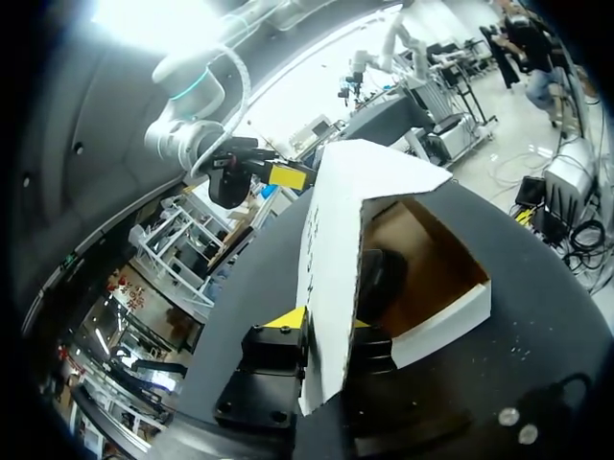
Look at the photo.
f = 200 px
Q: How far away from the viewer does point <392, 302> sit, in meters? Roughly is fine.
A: 0.17 m from the camera.
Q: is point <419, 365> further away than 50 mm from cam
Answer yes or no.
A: Yes
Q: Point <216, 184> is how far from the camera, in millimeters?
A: Somewhere near 258 mm.
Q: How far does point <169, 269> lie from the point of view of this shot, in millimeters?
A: 2248 mm from the camera.
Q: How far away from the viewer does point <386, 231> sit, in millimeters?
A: 247 mm or so.
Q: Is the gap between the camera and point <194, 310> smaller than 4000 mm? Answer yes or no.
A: Yes
